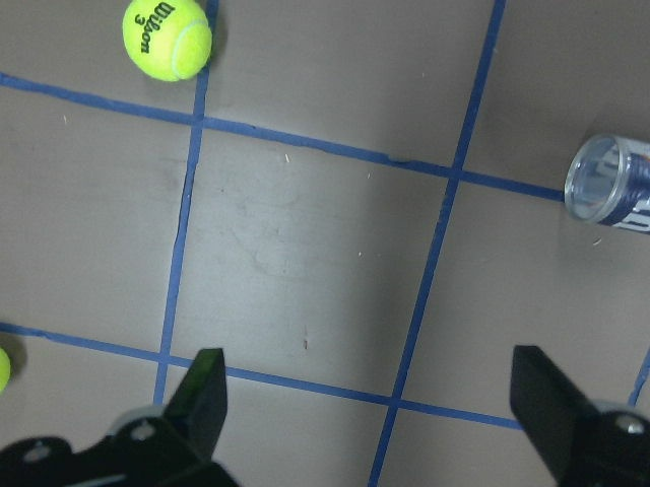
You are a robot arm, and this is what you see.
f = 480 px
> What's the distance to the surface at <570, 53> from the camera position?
411 millimeters
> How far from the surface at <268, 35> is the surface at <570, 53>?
262 millimeters
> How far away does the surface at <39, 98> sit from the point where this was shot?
419 millimeters
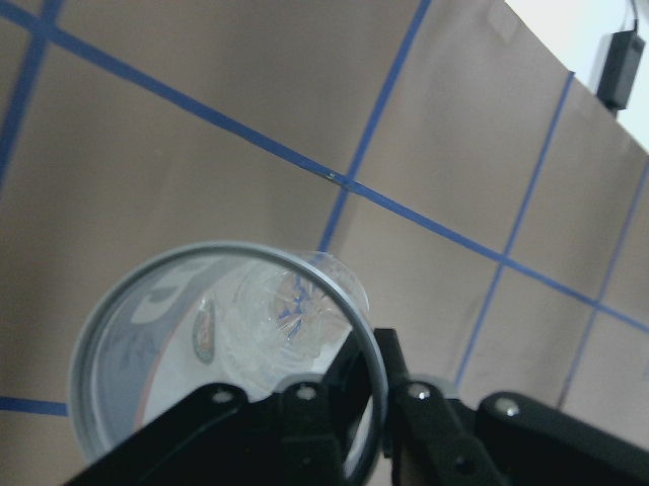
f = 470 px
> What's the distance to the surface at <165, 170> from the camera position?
327 millimeters
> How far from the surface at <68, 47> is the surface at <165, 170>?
92 millimeters
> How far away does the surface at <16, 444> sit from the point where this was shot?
325 millimeters
